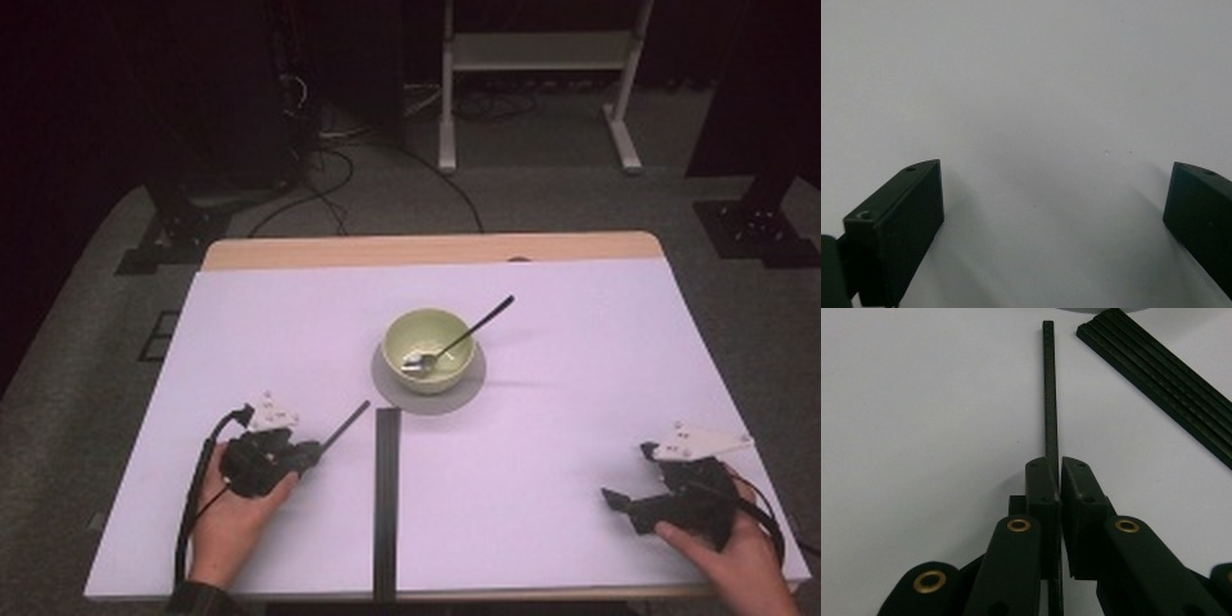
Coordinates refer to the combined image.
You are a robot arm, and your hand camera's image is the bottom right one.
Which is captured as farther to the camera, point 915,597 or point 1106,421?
point 1106,421

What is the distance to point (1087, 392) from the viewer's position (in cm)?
13.8

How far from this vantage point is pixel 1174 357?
5.78 inches

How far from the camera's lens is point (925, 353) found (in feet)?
0.472

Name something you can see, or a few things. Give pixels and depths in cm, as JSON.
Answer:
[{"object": "thin black rod", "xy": [1050, 390], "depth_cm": 13.4}]

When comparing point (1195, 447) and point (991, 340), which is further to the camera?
point (991, 340)

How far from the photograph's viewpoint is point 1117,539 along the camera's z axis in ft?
0.216

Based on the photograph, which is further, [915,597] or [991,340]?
[991,340]

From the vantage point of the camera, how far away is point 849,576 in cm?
9.9

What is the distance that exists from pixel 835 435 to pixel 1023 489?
0.281 feet

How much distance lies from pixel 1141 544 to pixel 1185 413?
0.310 ft

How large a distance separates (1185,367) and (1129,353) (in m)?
0.030

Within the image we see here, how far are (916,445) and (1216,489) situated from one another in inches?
5.20

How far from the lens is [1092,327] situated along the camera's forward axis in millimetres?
152

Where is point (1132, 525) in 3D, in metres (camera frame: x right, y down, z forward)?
(0.027, 0.016, 0.072)

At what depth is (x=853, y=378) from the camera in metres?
0.136

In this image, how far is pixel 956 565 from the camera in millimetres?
102

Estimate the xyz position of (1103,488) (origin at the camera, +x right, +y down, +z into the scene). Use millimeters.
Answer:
(32, 11, 118)
